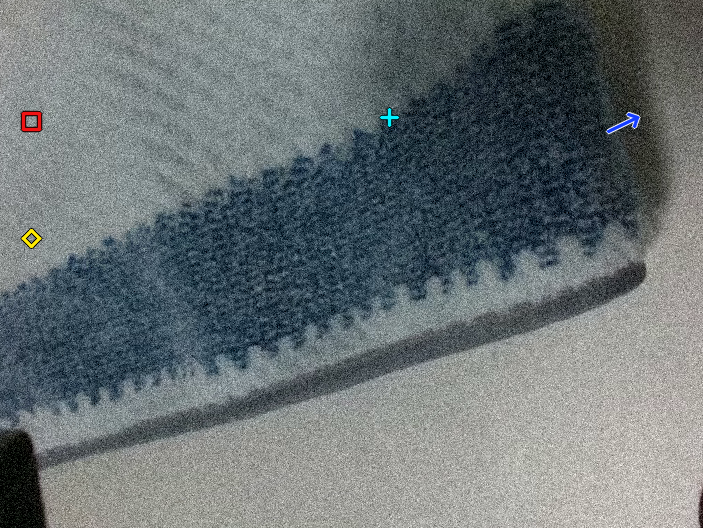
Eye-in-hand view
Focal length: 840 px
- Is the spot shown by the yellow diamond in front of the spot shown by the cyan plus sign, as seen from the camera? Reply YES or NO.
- NO.
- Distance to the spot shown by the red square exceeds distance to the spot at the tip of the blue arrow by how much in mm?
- Roughly 56mm.
